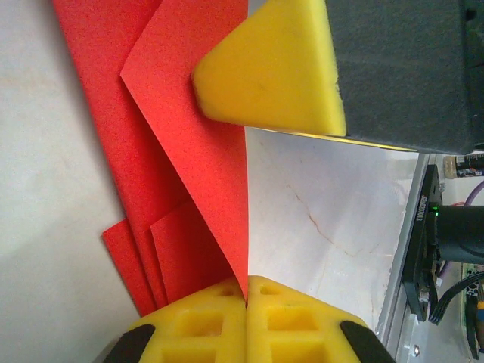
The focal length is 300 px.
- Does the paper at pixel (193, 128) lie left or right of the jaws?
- left
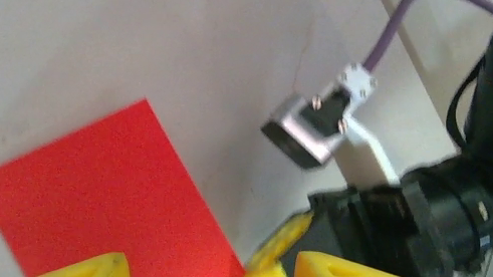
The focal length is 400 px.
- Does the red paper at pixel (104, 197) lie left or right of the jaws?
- left
